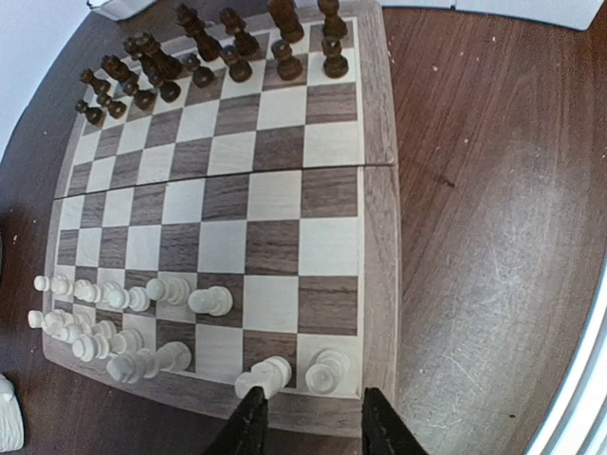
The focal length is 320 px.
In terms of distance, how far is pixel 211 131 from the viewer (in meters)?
0.193

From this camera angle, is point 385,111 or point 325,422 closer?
point 325,422

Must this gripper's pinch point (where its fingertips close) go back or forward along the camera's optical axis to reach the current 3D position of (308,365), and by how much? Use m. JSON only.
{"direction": "forward", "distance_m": 0.061}

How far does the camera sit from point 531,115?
173 mm

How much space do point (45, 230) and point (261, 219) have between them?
0.268 metres

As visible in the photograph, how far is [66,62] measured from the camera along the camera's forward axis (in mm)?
326

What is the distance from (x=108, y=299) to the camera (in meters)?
0.157

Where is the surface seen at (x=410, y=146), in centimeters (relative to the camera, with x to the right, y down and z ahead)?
(6.1, -5.7, 18.8)

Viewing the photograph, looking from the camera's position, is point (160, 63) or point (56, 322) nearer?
point (56, 322)

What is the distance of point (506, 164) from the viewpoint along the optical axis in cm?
17.2

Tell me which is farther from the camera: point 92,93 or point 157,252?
point 92,93

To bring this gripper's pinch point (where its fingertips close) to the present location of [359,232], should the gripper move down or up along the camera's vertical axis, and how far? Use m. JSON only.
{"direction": "up", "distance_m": 0.055}

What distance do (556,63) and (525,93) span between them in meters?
0.051

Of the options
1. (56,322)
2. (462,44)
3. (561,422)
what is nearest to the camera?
(561,422)

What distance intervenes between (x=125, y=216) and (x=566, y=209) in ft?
0.965

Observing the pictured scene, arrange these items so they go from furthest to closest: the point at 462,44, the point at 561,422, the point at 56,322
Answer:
the point at 462,44 > the point at 56,322 > the point at 561,422

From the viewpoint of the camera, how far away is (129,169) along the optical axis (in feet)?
0.674

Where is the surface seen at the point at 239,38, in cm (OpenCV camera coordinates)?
(-5.1, -13.9, 19.0)

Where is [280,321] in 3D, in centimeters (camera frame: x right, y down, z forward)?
(-1.7, 4.4, 16.1)

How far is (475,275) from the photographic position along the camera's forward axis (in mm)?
166

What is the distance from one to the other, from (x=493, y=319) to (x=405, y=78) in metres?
0.168

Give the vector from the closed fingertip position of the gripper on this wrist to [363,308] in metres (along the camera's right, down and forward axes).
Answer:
(0.024, -0.018, 0.060)

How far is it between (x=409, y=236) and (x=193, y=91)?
0.592 feet

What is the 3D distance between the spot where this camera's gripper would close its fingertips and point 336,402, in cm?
6.3

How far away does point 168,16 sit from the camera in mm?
277

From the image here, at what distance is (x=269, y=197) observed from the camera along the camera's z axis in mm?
174

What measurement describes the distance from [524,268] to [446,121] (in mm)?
104
